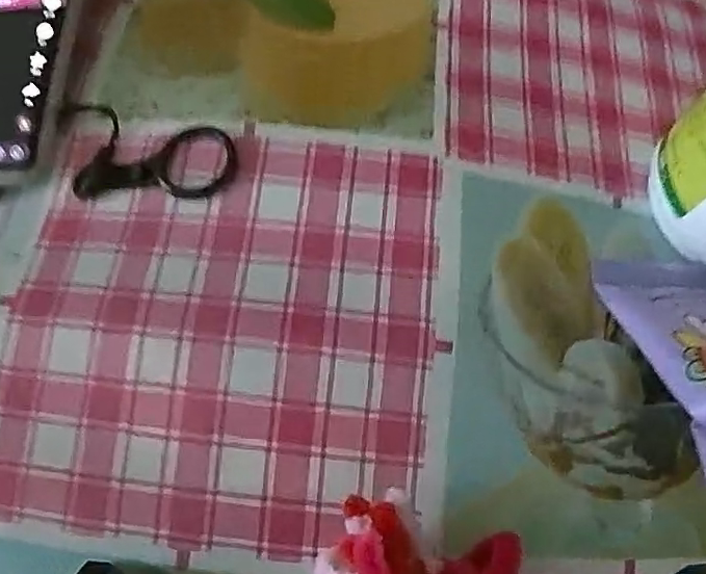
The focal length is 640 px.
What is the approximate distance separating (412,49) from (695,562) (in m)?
0.19

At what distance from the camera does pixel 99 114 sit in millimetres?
194

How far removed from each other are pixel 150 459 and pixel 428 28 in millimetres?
171

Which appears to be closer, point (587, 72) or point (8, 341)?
point (8, 341)

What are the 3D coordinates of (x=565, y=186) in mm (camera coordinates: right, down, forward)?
(68, -34, 199)

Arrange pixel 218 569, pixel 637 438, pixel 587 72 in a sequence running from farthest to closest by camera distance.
pixel 587 72, pixel 637 438, pixel 218 569

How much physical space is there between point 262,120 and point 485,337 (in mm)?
96

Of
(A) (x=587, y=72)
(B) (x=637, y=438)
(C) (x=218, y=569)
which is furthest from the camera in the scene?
(A) (x=587, y=72)

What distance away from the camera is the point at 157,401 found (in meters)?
0.16

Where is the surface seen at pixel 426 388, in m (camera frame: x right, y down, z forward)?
(0.020, 0.027, 0.170)

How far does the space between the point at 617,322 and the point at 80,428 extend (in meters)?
0.16

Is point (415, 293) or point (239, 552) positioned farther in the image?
point (415, 293)

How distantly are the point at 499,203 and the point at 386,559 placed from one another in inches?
4.44

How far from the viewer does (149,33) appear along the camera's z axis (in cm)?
20.9

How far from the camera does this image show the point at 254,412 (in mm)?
163

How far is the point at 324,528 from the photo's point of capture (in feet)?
0.50

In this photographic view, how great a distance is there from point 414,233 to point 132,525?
11.2 cm

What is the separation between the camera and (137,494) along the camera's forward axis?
0.495ft

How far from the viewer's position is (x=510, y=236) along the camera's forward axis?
0.19 meters

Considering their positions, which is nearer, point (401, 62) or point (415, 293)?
point (415, 293)

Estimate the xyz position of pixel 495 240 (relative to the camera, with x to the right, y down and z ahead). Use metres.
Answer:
(0.042, -0.014, 0.187)

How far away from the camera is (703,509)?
16.1cm

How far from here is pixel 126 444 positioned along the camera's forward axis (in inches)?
6.14
